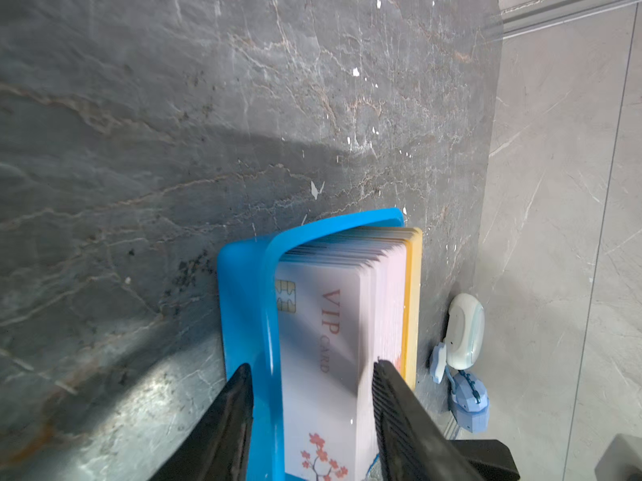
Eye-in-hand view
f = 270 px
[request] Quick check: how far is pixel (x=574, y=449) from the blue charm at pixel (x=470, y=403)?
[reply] about 25.3 centimeters
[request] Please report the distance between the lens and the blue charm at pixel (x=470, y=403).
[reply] about 45.2 centimeters
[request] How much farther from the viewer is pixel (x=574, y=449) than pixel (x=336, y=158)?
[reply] about 36.0 centimeters
